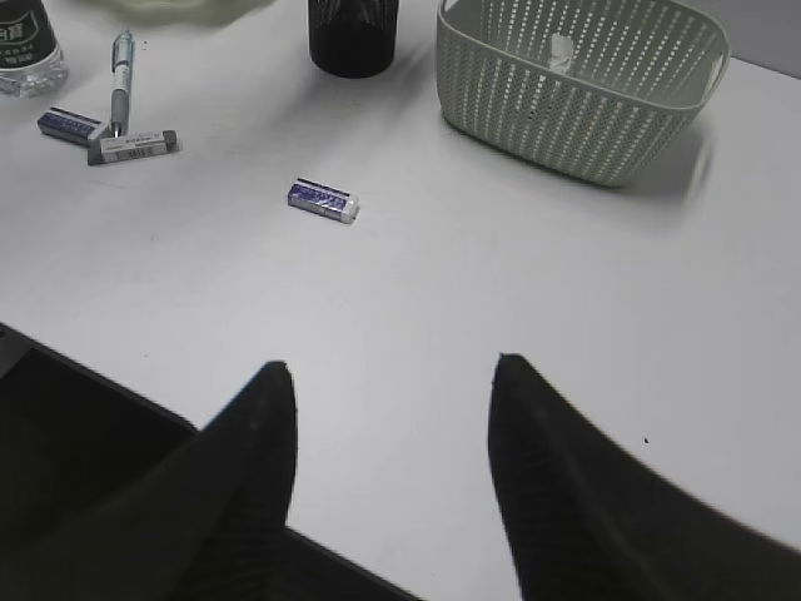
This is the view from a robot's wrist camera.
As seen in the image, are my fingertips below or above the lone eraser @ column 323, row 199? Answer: below
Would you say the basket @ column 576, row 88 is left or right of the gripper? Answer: right
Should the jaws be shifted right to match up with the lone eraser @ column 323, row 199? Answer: no
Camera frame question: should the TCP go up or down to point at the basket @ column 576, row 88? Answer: up
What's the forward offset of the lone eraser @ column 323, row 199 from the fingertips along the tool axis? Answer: 31.9 cm
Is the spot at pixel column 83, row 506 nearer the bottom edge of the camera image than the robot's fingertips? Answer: yes
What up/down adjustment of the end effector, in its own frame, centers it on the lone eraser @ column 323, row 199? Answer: 5.6 cm down
